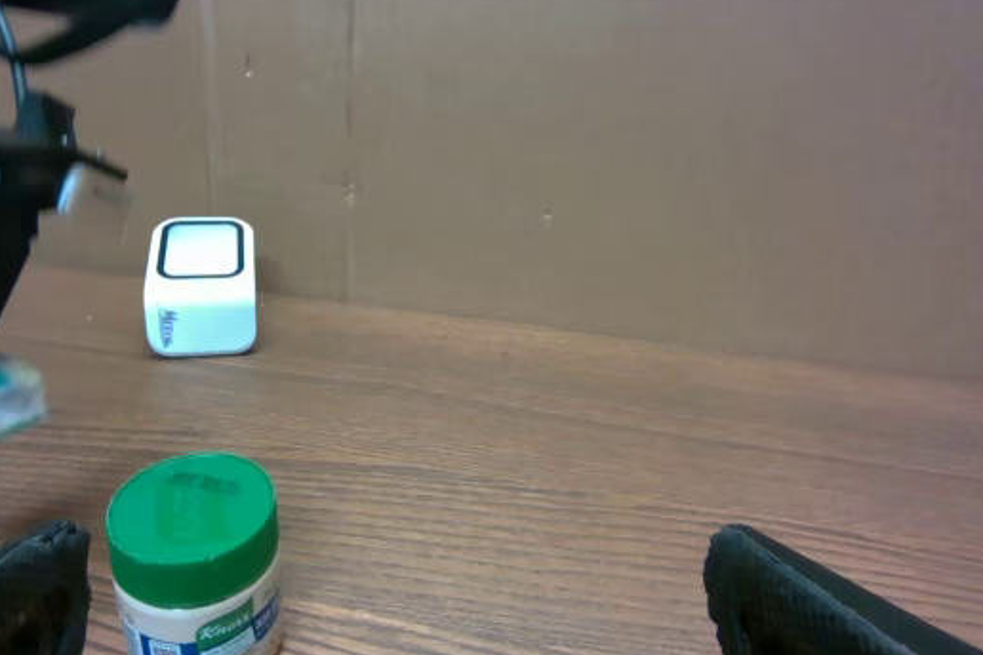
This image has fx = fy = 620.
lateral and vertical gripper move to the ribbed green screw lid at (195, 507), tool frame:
87 mm left, 97 mm down
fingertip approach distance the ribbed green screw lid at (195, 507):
122 mm
